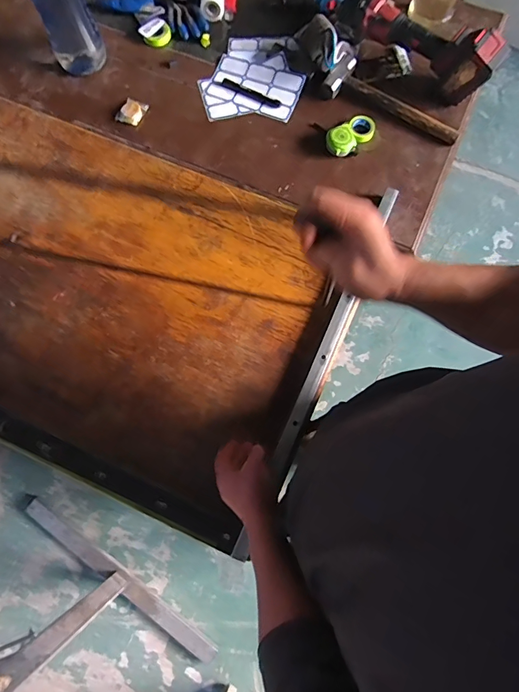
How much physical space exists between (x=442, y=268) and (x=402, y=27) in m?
0.75

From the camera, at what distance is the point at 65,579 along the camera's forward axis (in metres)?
1.35

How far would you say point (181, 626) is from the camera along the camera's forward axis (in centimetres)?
130.1

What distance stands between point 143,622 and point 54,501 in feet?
1.62

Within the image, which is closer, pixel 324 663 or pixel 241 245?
pixel 324 663

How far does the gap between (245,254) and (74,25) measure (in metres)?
0.60

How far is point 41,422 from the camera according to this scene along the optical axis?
2.403 ft

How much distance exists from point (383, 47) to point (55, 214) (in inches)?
31.77

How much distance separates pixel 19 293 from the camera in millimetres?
805

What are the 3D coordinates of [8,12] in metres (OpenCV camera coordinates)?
(-0.642, -0.852, 1.044)

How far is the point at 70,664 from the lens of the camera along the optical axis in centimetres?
129.7

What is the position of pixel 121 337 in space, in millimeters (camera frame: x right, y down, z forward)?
(-264, -17, 780)

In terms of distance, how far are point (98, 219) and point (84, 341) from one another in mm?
258

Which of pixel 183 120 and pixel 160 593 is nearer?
pixel 183 120

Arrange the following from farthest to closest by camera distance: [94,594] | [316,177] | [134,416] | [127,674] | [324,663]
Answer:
[127,674]
[94,594]
[316,177]
[134,416]
[324,663]

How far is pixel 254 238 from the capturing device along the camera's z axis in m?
0.83

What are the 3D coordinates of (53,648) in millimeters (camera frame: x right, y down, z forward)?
(-441, 645, 870)

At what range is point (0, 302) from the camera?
0.80m

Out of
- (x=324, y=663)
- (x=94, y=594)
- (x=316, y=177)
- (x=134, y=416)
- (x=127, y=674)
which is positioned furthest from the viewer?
(x=127, y=674)

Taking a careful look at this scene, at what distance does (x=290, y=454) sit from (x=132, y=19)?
3.581ft

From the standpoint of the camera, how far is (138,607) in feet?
4.29

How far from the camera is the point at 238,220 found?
83.8cm

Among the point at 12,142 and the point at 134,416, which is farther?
the point at 12,142
